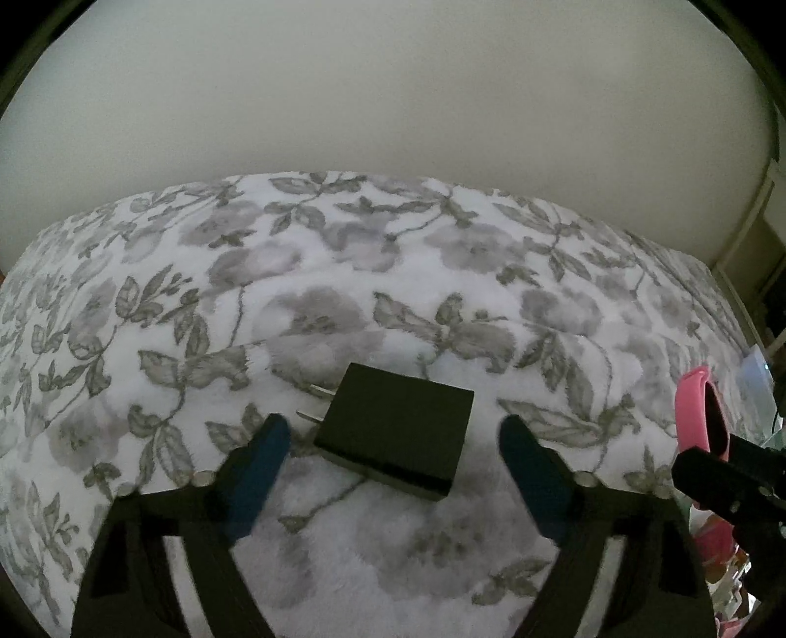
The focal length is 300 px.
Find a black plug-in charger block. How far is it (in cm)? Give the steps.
Location: (396, 430)
Opposite edges: (325, 414), (462, 448)
Size in pixels = √((462 − 325)² + (448 − 414)²) = 141 px
True size ≈ 5.1 cm
Distance from the camera = focal length × true size / size in pixels = 300 × 5.1 / 141 = 10.9 cm
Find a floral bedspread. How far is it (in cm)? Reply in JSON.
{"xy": [344, 275], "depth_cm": 18.2}
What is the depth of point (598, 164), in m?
0.25
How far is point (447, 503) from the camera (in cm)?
11.3
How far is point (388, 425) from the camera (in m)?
0.10
